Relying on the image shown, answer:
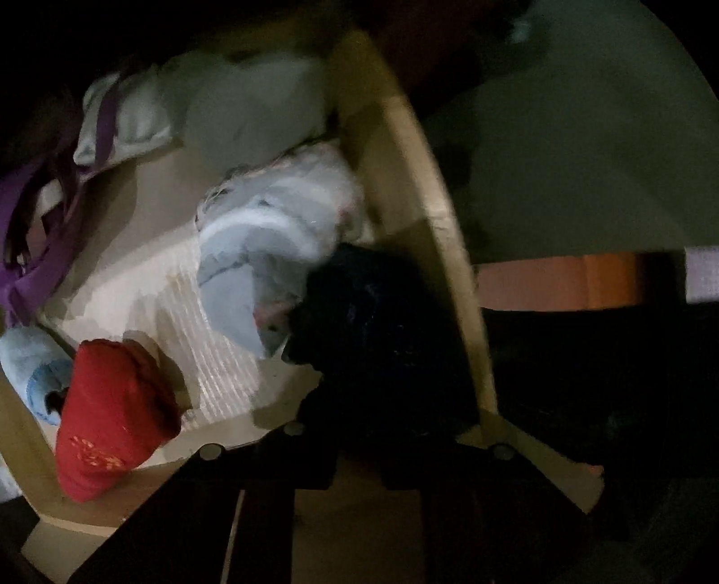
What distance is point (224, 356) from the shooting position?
14.9cm

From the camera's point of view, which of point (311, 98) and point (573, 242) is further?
point (573, 242)

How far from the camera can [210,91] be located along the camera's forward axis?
8.7 cm

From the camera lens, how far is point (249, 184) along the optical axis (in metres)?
0.111

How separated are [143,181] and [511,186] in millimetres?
284

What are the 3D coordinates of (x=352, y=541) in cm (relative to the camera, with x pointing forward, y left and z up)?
(7.9, 0.2, -9.2)

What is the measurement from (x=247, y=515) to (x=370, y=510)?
65mm

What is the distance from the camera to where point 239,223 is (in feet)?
0.334

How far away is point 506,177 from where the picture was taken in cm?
20.1

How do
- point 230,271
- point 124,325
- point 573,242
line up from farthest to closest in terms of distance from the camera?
point 573,242 > point 124,325 > point 230,271

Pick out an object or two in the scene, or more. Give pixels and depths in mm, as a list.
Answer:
- drawer (432, 188): 88 mm
- dark navy underwear (372, 323): 108 mm

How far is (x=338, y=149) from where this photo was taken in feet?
0.411

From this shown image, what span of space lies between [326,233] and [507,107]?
0.194 m

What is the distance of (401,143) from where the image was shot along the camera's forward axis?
0.086 meters

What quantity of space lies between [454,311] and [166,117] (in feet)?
0.517

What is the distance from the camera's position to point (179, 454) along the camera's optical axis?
14.5 cm

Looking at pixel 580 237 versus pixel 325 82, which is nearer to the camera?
pixel 325 82

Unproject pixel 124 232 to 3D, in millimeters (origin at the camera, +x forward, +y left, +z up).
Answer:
(126, 150, 47)
